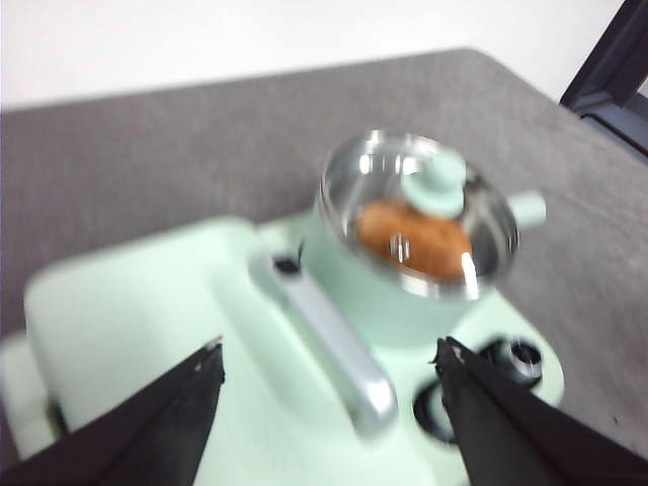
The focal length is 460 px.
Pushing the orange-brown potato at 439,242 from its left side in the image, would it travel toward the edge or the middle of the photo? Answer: the edge
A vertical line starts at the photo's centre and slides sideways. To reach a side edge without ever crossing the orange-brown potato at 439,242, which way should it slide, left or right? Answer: left
